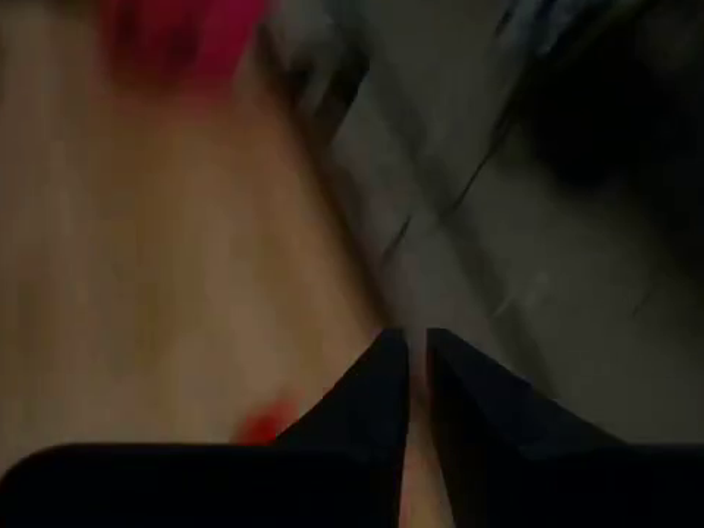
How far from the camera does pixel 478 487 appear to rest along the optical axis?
0.072m

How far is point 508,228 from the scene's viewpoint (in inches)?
67.17

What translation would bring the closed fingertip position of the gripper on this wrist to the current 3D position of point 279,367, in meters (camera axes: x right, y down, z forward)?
(-0.064, 0.050, 0.212)

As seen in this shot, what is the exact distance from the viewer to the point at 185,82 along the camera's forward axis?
0.407 meters

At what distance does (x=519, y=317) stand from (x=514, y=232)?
31.1cm

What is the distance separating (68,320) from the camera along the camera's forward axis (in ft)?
0.936

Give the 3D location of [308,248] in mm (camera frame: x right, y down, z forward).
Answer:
(-33, -12, 376)

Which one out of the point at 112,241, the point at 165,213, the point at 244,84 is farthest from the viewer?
the point at 244,84

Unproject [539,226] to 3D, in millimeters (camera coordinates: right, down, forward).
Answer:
(676, -135, 1692)

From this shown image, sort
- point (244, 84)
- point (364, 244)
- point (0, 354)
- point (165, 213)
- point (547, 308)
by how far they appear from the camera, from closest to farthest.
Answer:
point (0, 354) < point (165, 213) < point (364, 244) < point (244, 84) < point (547, 308)

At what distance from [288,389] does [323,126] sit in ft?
0.811

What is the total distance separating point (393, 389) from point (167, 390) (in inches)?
9.79

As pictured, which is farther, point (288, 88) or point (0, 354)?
point (288, 88)

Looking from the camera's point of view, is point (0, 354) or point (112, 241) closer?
point (0, 354)

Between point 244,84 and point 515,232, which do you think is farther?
point 515,232

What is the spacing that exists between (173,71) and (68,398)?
27.0 centimetres

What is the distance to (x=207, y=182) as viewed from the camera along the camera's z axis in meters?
0.369

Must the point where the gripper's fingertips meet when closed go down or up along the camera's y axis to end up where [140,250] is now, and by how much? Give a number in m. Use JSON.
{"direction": "up", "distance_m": 0.029}

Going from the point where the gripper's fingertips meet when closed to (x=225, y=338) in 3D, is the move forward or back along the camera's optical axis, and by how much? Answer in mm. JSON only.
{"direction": "forward", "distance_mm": 208}

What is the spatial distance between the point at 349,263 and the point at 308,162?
102 millimetres

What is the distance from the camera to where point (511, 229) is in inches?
67.03

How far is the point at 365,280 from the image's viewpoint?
1.254ft

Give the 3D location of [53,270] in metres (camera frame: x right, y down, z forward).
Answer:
(-0.180, 0.004, 0.296)

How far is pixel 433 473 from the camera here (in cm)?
32.2

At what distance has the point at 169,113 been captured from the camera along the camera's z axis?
0.386 meters

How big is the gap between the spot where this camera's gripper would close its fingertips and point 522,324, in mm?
1607

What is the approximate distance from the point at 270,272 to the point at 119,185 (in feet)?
0.394
